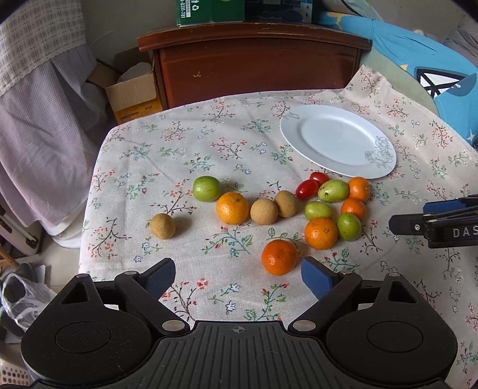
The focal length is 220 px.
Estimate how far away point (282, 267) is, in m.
0.185
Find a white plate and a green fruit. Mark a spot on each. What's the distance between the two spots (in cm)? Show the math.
White plate: at (334, 138), depth ≈ 33.5 cm
Green fruit: at (334, 191), depth ≈ 23.9 cm
Gap in the image plane ≈ 10.7 cm
Depth gap = 33.5 - 23.9 = 9.6 cm
Straight-line distance = √(gap in the image plane² + depth gap²) = √(10.7² + 9.6²) = 14.4 cm
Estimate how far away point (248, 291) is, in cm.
18.9
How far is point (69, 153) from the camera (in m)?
0.404
